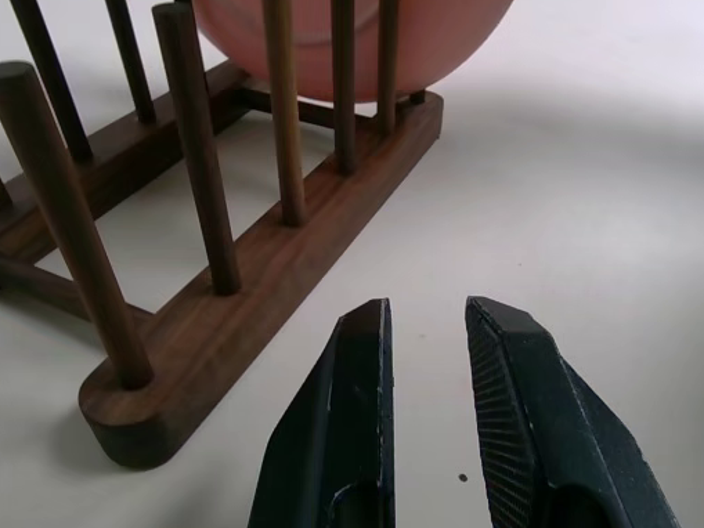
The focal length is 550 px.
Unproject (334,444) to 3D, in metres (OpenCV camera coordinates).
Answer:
(-0.002, 0.021, 0.063)

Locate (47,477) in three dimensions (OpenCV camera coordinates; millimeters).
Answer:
(-76, 53, 138)

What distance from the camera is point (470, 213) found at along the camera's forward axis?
22.8cm

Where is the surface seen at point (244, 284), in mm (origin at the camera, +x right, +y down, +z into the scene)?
(-32, 6, 166)

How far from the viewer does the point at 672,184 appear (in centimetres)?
24.7

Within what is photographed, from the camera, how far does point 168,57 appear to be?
0.118 m

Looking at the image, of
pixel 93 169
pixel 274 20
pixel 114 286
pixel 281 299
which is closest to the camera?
pixel 114 286

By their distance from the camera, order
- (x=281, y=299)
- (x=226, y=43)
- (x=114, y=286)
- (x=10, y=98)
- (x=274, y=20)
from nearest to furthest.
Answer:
(x=10, y=98)
(x=114, y=286)
(x=274, y=20)
(x=281, y=299)
(x=226, y=43)

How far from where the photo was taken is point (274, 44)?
0.149 meters

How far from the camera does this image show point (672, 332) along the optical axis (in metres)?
0.177

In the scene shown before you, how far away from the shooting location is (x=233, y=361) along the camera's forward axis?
0.510 feet

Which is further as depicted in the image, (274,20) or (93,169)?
(93,169)

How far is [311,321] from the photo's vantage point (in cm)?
18.1

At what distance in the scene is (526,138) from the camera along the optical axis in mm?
277

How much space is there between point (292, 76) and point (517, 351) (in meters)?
0.112

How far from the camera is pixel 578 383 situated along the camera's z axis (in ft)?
0.233

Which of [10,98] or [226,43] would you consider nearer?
[10,98]

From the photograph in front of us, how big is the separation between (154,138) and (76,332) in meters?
0.101

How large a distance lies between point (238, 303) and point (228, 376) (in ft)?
0.069

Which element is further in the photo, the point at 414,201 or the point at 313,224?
the point at 414,201

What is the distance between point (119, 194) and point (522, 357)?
0.658 ft

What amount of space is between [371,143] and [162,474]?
15.2 centimetres

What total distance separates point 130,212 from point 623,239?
0.200 m
